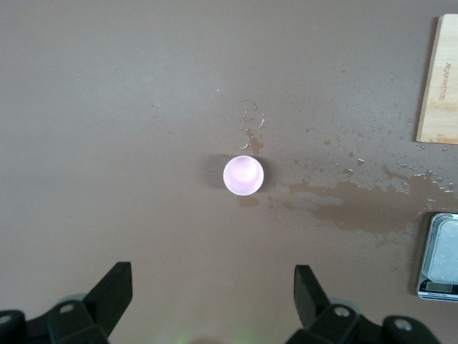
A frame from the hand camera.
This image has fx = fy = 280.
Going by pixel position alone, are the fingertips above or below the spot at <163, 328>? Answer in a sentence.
The fingertips appear above the spot at <163, 328> in the picture.

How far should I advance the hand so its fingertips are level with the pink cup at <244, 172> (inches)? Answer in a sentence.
For the fingertips to be even with the pink cup at <244, 172>, the arm must advance 17.1 inches.

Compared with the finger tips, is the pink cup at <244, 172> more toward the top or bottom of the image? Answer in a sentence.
The pink cup at <244, 172> is closer to the top edge than the finger tips.

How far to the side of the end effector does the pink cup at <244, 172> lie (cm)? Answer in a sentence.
The sideways correction needed to align the end effector with the pink cup at <244, 172> is 3.8 centimetres right.

